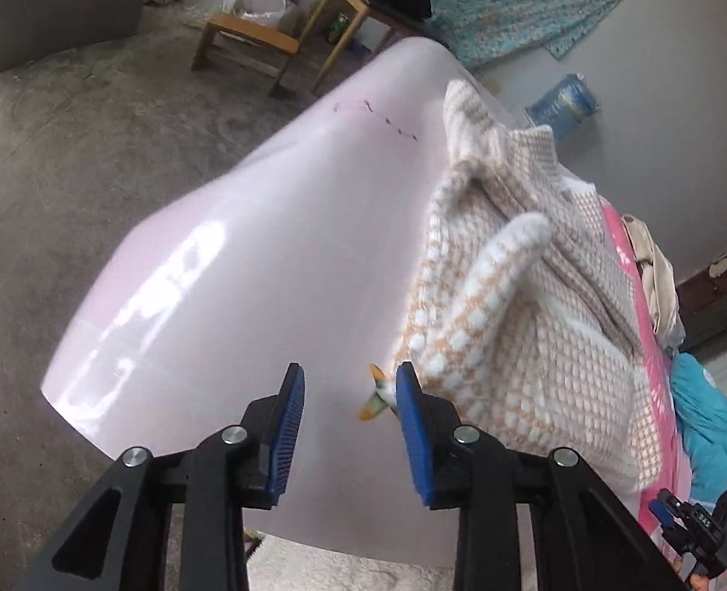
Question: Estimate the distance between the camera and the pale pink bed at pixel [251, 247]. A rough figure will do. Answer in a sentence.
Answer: The depth of the pale pink bed at pixel [251, 247] is 6in.

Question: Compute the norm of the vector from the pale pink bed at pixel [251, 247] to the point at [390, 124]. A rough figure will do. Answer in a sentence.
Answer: The actual distance between the pale pink bed at pixel [251, 247] and the point at [390, 124] is close to 7in.

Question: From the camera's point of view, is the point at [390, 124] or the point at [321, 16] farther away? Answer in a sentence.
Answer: Measured from the camera, the farther of the point at [321, 16] and the point at [390, 124] is the point at [321, 16].

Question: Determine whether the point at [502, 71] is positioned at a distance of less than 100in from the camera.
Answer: Yes.

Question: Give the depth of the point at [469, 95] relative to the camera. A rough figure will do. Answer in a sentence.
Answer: The range from the camera to the point at [469, 95] is 13in.

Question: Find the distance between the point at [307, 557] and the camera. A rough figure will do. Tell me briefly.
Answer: The depth of the point at [307, 557] is 7in.

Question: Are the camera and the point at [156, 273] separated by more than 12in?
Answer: No.

